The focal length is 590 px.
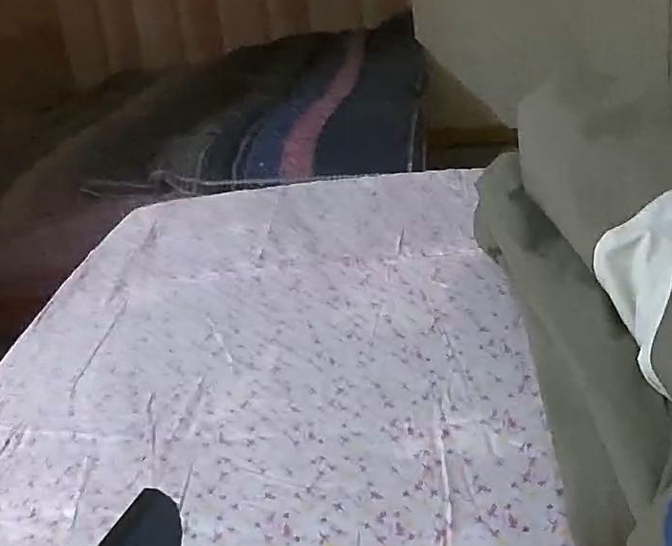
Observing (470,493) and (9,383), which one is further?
(9,383)

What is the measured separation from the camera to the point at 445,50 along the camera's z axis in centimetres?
253.0

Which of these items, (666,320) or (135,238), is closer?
(666,320)

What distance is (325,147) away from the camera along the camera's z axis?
1.428 m

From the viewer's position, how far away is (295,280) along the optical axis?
0.478 meters

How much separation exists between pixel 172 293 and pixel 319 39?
8.811ft

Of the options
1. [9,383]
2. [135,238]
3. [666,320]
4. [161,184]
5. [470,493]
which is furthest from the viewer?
[161,184]

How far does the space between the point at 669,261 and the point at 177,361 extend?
12.74 inches

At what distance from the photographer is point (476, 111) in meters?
2.648

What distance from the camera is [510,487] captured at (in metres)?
0.268

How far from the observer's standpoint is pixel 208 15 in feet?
10.312

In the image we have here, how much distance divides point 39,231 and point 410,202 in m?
1.402

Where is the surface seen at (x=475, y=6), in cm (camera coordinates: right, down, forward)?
(58.1, -120.1, 239.9)

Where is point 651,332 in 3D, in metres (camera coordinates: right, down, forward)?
(0.135, 0.024, 0.228)

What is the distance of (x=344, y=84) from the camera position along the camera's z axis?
1.910 m

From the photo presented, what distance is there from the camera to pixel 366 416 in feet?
1.087

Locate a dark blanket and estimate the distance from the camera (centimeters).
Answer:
(225,136), 156.2 centimeters

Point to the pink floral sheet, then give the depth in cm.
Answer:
(273, 385), 37.0 cm

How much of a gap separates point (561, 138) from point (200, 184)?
4.124 ft
